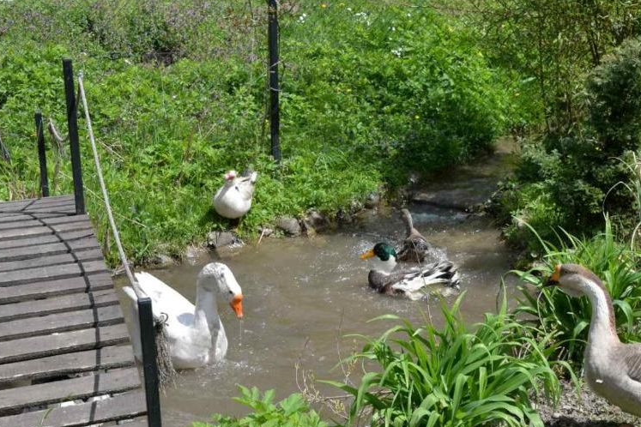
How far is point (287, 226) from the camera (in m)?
9.29
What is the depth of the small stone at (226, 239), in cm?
894.5
